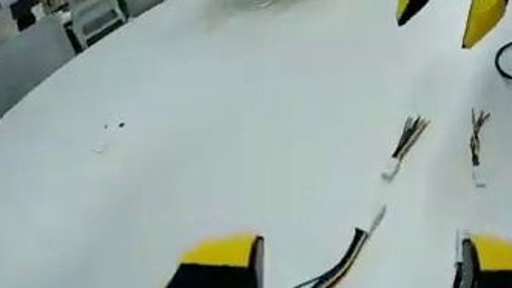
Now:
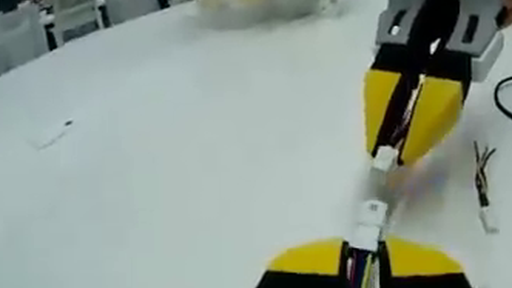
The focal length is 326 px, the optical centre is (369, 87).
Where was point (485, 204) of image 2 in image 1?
[476, 163]
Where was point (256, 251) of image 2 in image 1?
[302, 211]
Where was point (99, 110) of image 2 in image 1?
[146, 108]
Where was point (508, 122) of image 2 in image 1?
[505, 83]
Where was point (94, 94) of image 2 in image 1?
[137, 93]
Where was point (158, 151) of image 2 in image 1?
[210, 139]
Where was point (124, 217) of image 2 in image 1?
[193, 200]
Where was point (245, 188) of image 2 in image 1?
[288, 162]
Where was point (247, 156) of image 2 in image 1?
[286, 134]
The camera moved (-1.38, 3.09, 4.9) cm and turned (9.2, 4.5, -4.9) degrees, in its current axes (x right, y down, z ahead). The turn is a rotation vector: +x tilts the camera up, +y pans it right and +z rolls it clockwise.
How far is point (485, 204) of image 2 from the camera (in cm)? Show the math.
Match in image 1: (476, 163)
Lens distortion: too large to triangulate
Depth by eye: about 18.7 cm
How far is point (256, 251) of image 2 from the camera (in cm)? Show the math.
Match in image 1: (302, 211)
Lens distortion: too large to triangulate
Depth by eye: about 15.4 cm
